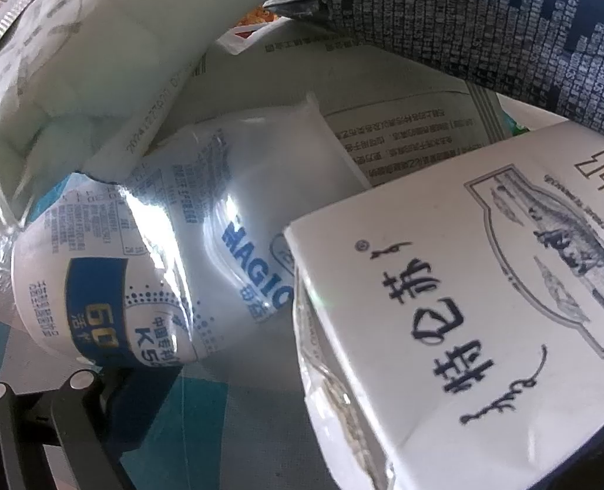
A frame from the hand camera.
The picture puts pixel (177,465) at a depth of 3.8 inches.
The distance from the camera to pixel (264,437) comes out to 4.0 inches.
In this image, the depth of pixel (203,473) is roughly 3.8 inches.
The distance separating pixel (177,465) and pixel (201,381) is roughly 1.2 inches.
